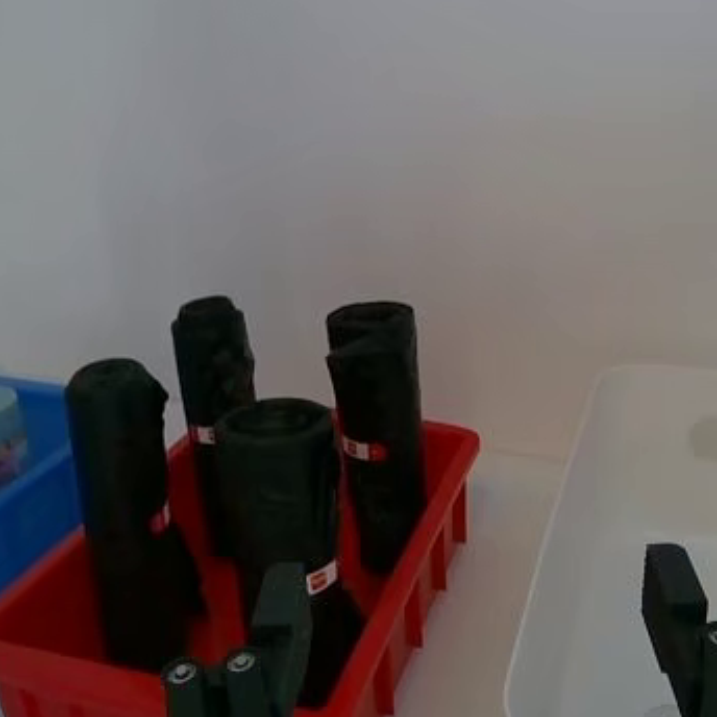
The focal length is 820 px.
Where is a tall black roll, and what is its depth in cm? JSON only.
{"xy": [278, 442], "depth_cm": 31.7}
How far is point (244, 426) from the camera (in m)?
0.332
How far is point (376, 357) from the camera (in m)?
0.419
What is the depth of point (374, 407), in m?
0.433
